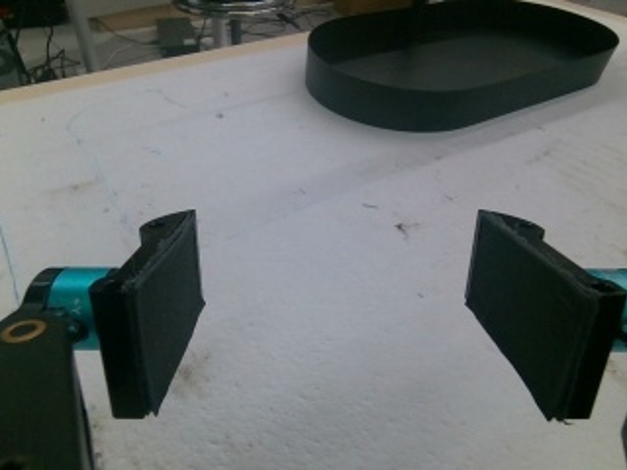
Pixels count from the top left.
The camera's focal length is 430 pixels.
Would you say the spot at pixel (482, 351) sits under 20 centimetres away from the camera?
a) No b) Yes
b
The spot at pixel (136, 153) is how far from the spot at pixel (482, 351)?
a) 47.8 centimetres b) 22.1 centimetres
b
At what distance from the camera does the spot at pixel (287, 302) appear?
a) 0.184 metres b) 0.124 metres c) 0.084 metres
a
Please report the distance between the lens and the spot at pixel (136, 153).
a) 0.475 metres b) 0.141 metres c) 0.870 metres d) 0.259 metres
d
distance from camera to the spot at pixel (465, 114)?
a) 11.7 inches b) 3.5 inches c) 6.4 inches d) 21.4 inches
a
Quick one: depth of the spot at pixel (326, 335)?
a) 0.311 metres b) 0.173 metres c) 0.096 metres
b
